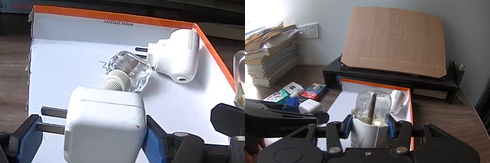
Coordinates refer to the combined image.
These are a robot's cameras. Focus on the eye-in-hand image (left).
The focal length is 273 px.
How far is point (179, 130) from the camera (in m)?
0.28
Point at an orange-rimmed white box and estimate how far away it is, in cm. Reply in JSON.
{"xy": [209, 49], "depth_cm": 33.6}
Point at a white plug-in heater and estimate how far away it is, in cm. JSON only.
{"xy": [178, 56], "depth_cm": 31.2}
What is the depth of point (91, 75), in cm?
31.9
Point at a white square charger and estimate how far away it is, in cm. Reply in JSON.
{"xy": [105, 131], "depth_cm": 12.5}
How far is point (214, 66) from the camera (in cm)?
32.2
